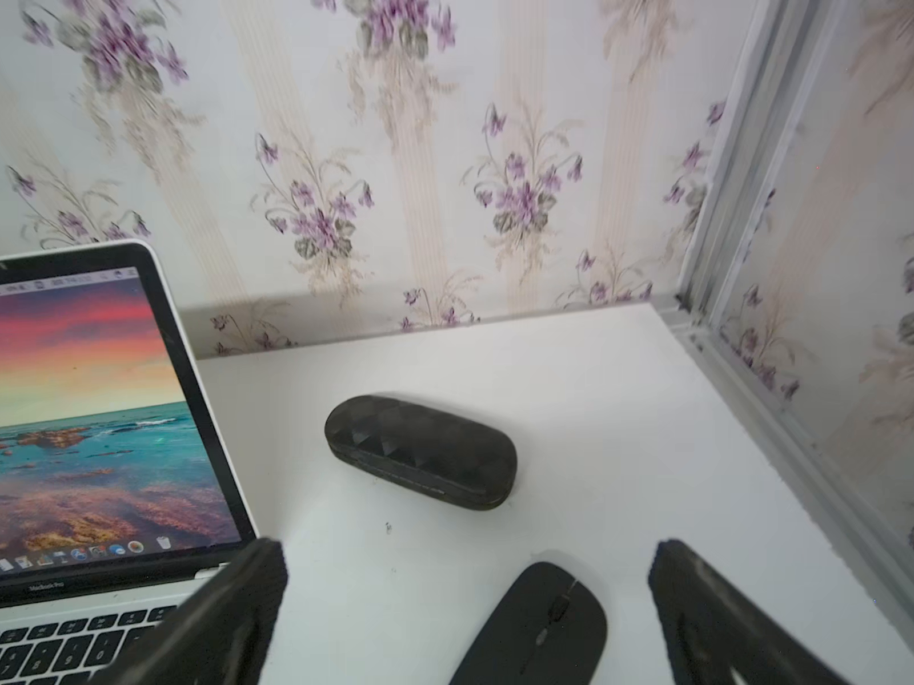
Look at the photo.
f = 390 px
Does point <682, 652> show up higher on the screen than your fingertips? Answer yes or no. no
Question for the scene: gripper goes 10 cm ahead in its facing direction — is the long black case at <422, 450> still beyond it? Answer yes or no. yes
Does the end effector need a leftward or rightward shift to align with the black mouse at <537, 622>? right
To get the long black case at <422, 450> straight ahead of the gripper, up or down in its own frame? down
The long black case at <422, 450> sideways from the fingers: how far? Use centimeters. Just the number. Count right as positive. -3
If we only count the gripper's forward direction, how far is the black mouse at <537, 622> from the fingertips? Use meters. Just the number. 0.06
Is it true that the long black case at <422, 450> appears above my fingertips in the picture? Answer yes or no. yes
